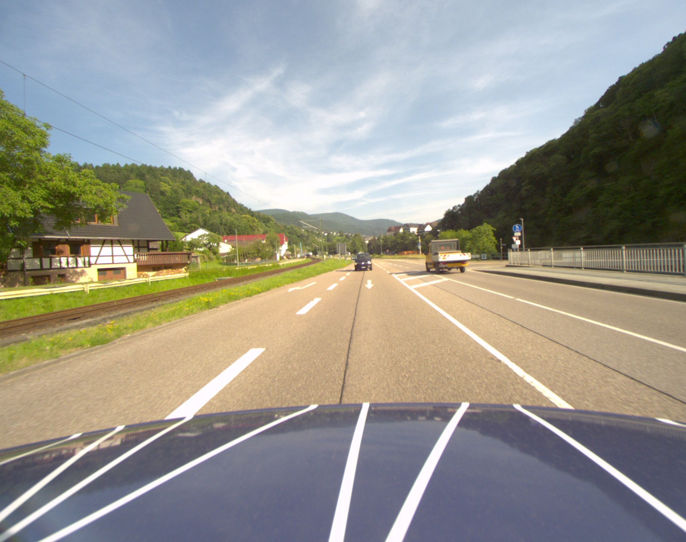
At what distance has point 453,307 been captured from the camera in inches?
336

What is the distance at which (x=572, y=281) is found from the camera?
36.7 feet

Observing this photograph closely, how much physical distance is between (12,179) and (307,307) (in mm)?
23744

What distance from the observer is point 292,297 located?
12791 millimetres

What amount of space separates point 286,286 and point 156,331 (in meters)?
9.36

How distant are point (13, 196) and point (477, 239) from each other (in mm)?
57173

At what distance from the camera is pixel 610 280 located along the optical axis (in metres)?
10.6

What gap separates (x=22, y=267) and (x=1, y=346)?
24254 millimetres

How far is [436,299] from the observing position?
400 inches

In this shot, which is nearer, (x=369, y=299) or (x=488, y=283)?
(x=369, y=299)

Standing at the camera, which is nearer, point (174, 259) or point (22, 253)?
point (22, 253)

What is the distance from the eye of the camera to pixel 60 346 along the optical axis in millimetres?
6086

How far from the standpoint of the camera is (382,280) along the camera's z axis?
18.9 metres

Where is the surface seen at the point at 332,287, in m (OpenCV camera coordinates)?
(-0.47, 0.87, 15.90)

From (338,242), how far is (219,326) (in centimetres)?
6155

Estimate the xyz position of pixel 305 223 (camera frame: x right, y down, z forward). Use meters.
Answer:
(-5.73, -7.90, 48.48)

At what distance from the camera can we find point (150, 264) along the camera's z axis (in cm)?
3134

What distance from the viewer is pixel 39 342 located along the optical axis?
665 cm

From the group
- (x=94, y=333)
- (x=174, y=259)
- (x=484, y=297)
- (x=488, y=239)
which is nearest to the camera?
(x=94, y=333)

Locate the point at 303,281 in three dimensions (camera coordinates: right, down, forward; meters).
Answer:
(-2.49, 0.69, 19.83)

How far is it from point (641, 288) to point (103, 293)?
23214 mm

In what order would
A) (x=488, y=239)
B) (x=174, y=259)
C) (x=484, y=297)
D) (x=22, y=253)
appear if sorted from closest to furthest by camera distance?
(x=484, y=297), (x=22, y=253), (x=174, y=259), (x=488, y=239)

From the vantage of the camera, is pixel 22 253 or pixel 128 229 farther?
pixel 128 229
